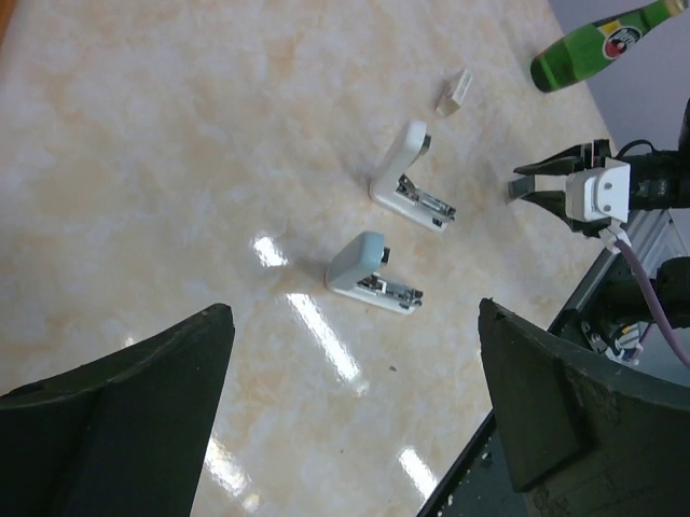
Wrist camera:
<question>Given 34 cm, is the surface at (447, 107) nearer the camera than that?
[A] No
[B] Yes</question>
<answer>A</answer>
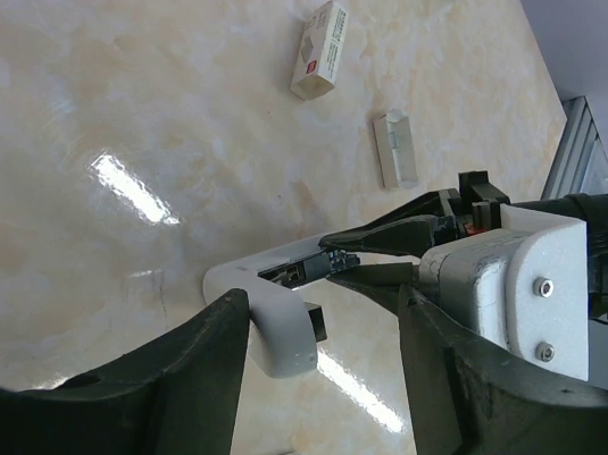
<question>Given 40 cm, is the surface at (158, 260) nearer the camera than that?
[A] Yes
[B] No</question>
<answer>A</answer>
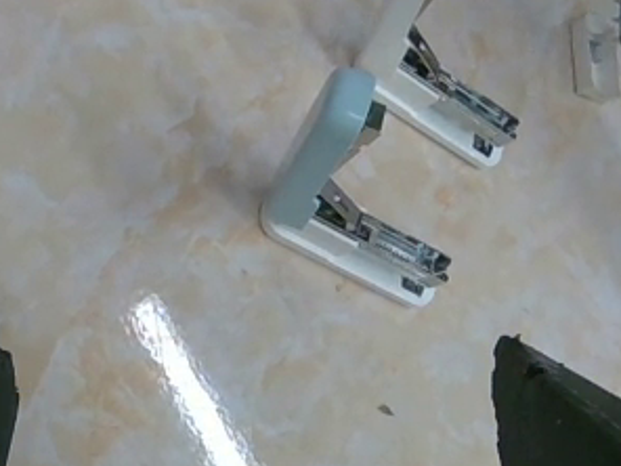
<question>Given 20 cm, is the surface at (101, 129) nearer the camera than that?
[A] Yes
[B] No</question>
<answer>B</answer>
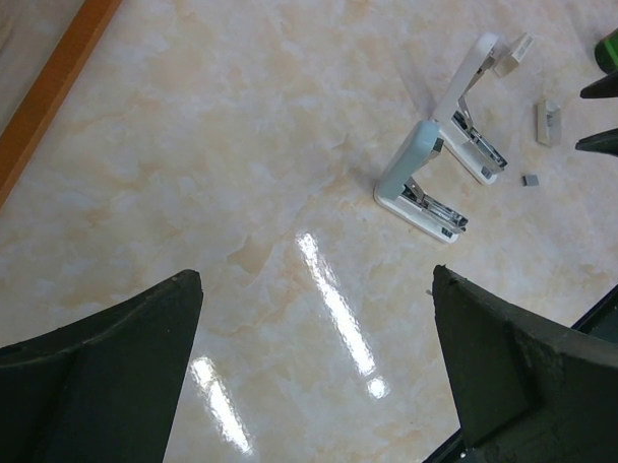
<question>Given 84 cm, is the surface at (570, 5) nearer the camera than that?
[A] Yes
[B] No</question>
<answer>A</answer>
